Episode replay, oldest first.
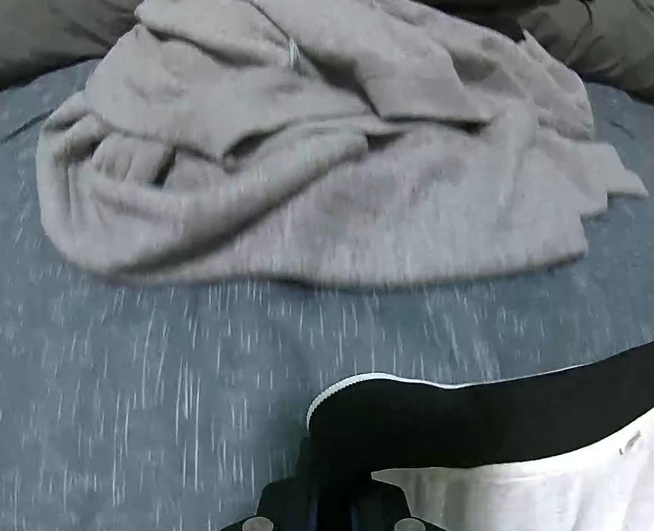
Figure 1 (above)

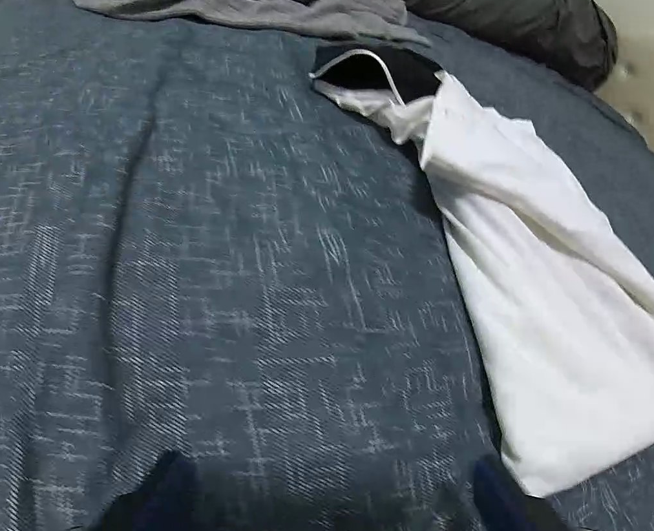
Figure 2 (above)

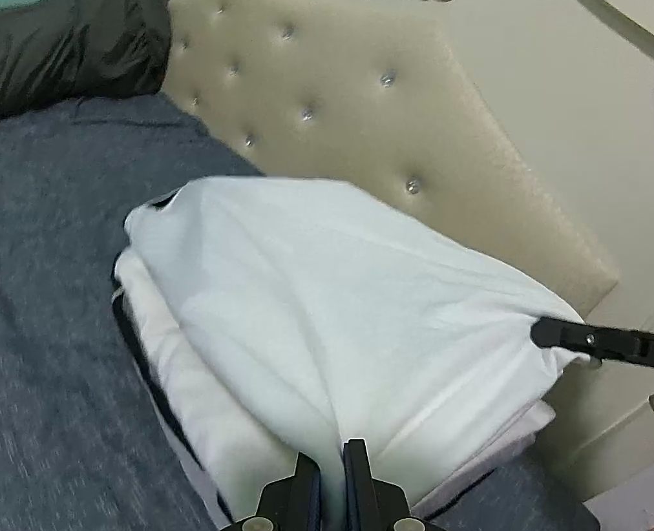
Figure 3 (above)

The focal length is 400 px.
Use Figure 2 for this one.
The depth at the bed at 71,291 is 13.0 cm.
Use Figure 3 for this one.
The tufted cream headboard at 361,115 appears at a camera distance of 48.6 cm.
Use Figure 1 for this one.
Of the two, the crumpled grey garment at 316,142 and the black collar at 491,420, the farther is the crumpled grey garment.
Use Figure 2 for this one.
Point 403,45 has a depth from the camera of 50.9 cm.
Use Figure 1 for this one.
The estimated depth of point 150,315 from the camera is 18.0 cm.
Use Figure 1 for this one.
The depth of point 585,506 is 11.9 cm.
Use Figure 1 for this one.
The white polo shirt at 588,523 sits 11.4 cm from the camera.
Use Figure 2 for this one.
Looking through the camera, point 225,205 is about 18.2 cm away.
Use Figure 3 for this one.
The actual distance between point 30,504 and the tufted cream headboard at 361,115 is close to 53.6 cm.
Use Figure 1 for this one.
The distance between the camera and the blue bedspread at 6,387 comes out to 14.4 cm.
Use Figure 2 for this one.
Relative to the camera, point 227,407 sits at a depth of 12.4 cm.
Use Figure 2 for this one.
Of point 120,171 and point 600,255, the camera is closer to point 120,171.
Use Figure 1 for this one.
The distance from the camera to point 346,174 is 21.5 cm.
